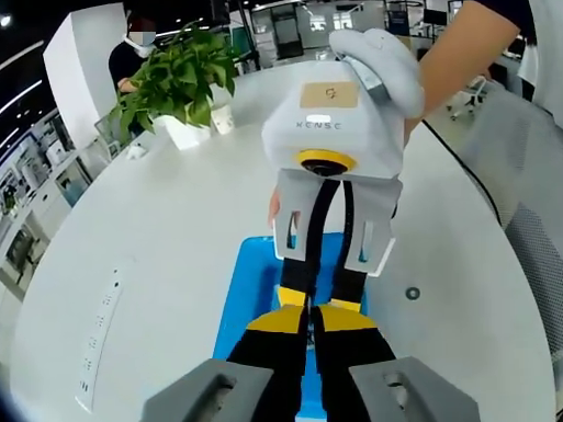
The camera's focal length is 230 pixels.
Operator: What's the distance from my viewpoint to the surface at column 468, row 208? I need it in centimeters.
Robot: 24.8
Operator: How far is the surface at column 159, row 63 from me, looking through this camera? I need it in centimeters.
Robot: 44.6
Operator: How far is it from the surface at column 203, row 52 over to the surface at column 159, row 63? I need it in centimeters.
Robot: 12.1
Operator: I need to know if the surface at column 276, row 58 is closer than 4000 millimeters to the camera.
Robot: No
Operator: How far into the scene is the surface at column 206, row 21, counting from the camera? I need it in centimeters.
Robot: 365.6
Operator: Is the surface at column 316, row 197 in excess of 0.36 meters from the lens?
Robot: No
